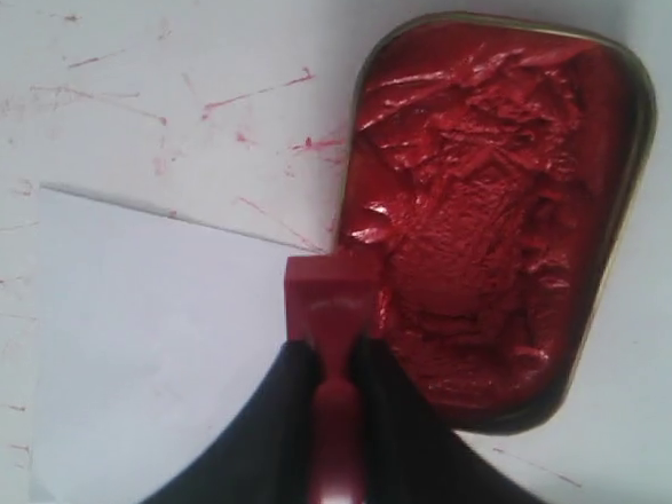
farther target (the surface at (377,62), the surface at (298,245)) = The surface at (298,245)
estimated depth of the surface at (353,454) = 100 mm
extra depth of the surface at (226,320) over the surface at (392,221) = 37 mm
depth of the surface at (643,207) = 182 mm
